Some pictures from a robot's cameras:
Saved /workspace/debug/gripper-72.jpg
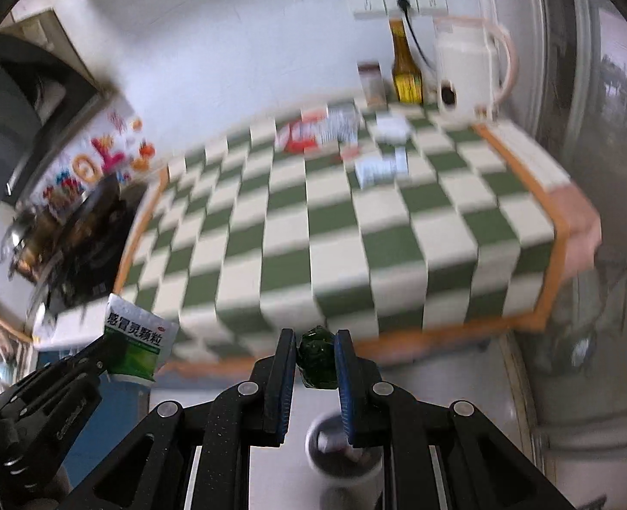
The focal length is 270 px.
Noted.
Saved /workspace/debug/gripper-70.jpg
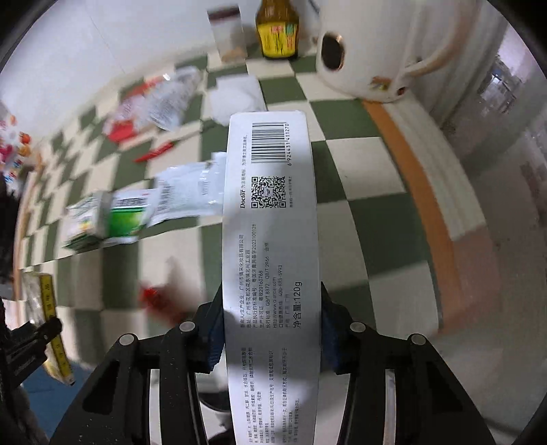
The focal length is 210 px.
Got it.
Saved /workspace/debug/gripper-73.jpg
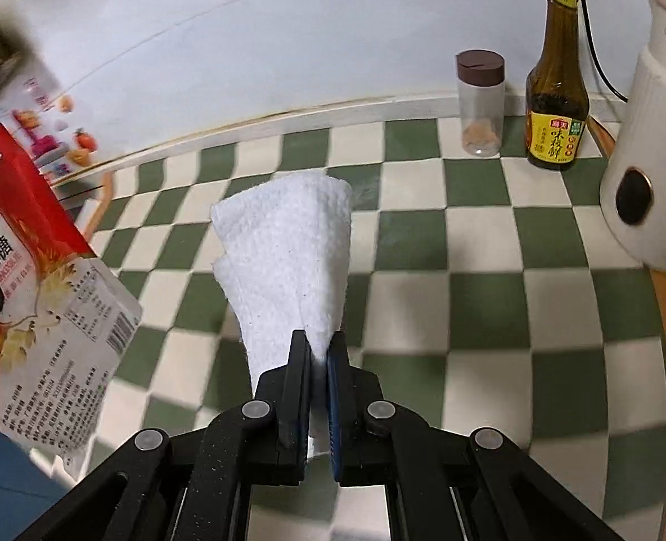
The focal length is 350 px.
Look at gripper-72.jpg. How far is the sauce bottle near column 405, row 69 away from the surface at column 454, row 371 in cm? That's roughly 104.6 centimetres.
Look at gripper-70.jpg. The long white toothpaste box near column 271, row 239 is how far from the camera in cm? Its depth is about 9.6 centimetres.
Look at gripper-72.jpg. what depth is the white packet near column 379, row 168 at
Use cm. About 45.8 centimetres from the camera.
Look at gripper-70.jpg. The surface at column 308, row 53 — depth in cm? That's 29.8 centimetres.
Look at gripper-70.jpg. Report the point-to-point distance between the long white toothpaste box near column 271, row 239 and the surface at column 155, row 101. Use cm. The distance is about 33.5 centimetres.
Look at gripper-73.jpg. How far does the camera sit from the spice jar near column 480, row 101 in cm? Depth: 33.5 centimetres.
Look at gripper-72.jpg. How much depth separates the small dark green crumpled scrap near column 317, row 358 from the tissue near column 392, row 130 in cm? by 40.3 centimetres
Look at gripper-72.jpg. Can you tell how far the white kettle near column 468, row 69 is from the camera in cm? It's about 36.7 centimetres away.
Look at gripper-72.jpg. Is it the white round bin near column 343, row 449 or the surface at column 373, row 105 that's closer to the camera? I'd say the surface at column 373, row 105.
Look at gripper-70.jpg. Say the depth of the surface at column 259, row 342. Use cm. The camera is 8.8 centimetres from the surface at column 259, row 342.
